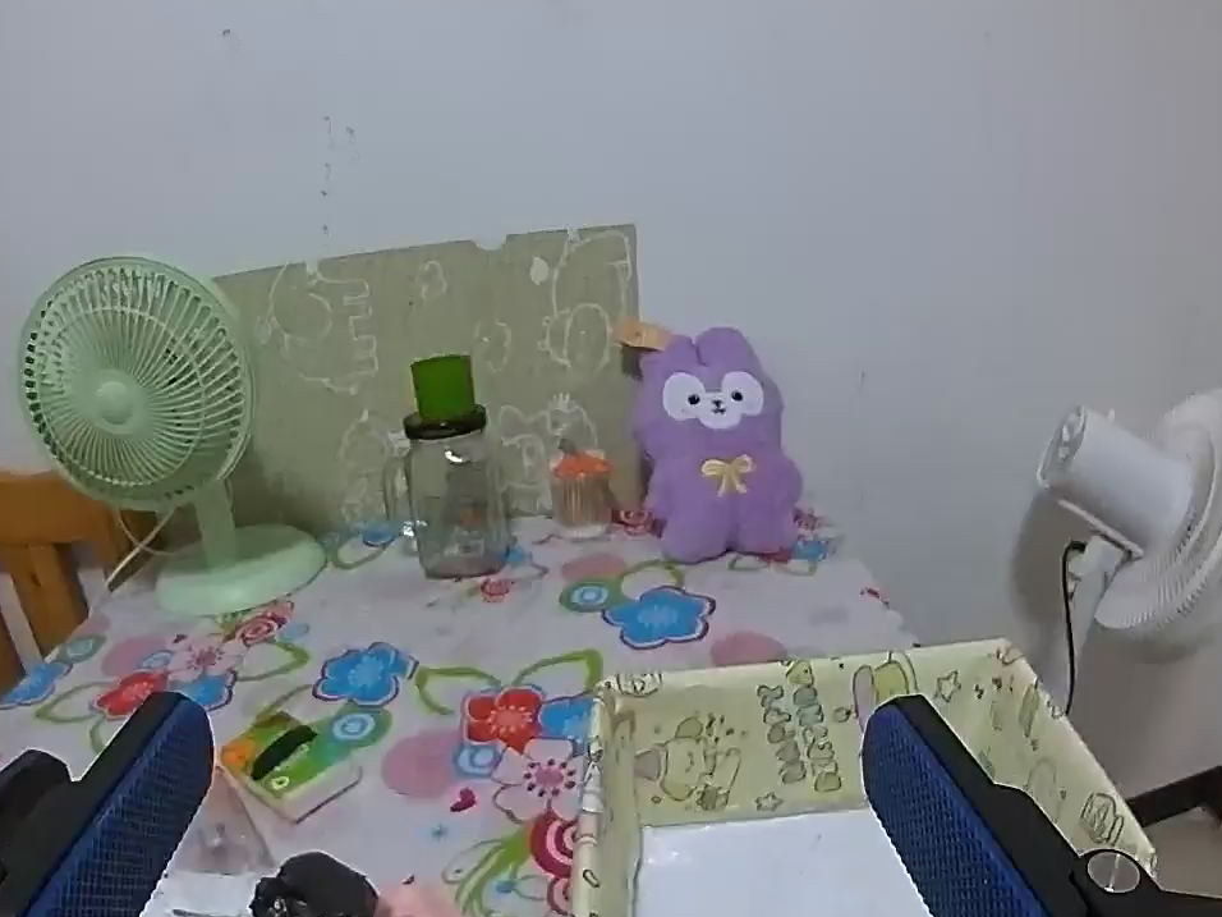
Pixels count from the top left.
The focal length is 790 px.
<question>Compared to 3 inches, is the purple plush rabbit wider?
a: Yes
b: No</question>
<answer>a</answer>
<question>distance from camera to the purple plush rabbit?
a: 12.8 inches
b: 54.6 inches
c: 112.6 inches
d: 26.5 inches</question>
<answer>d</answer>
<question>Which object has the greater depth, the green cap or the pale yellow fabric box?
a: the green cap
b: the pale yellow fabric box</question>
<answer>a</answer>
